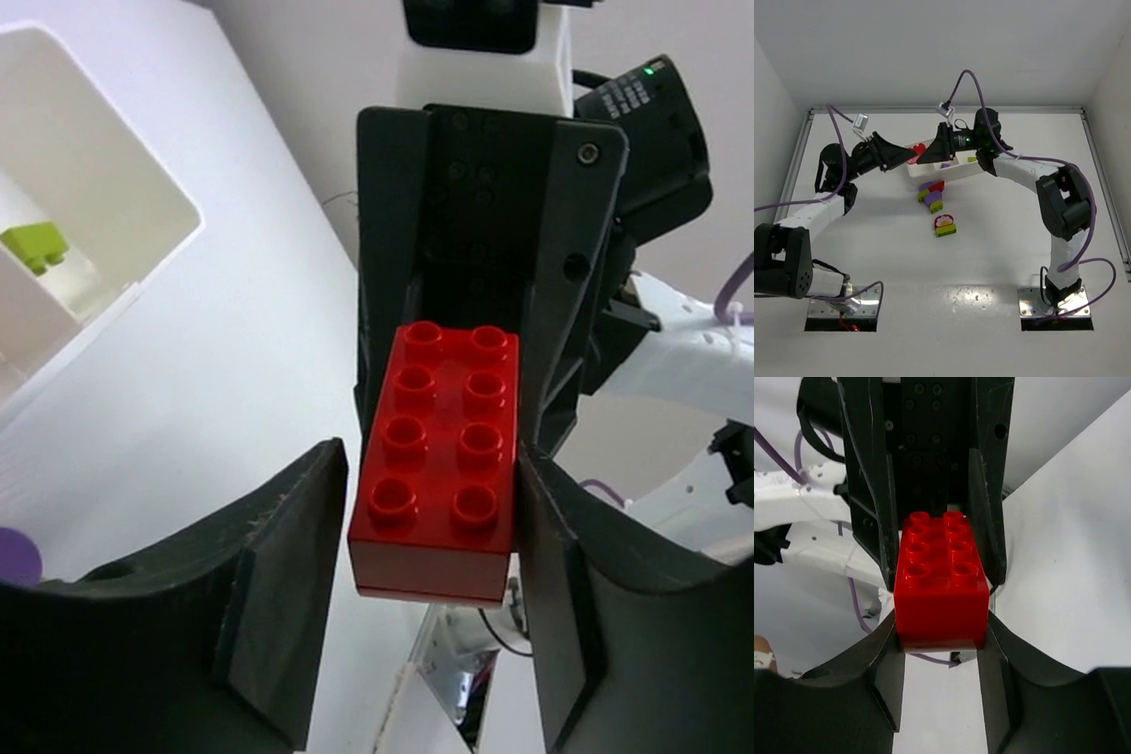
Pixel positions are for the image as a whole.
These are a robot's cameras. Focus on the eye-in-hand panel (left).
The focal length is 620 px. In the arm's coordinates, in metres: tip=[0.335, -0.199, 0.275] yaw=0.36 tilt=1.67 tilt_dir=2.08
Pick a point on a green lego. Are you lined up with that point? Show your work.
Green lego: at (34, 243)
Where the gripper would land if lowered straight down: (425, 454)
Gap right in the image: about -0.084 m
Gap up in the image: about 0.229 m
Image right, in the arm's axes = (cos(yaw), sin(yaw)) = (cos(0.36), sin(0.36)) = (0.936, 0.352)
Image up, in the arm's axes = (-sin(yaw), cos(yaw)) = (-0.352, 0.936)
Move = gap right * image right + gap up * image up = -0.084 * (0.936, 0.352) + 0.229 * (-0.352, 0.936) = (-0.159, 0.185) m
New position = tip + move = (0.335, -0.199) + (-0.159, 0.185) = (0.176, -0.014) m
Distance to move = sqrt((-0.159)^2 + 0.185^2) = 0.244 m
Lined up (within 0.02 m)? 0.244 >= 0.02, so no
